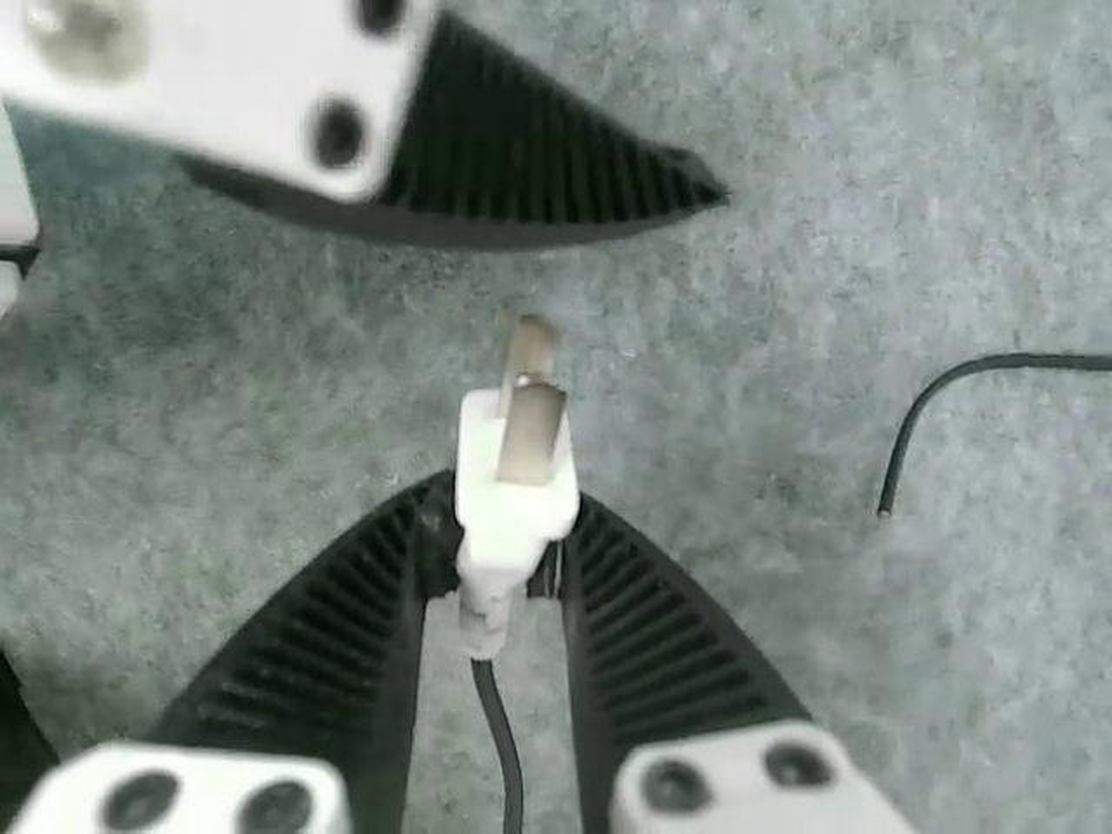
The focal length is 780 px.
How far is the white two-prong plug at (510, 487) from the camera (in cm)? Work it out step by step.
Physical size ≈ 1.8 cm
Opposite edges: (455, 489), (576, 486)
Apparent size = √((576 - 455)² + (489 - 486)²) = 121 px
Distance from the camera = focal length · physical size / apparent size = 780 · 1.8 / 121 = 11.6 cm
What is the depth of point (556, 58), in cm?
22.7
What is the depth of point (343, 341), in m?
0.218
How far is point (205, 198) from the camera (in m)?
0.211
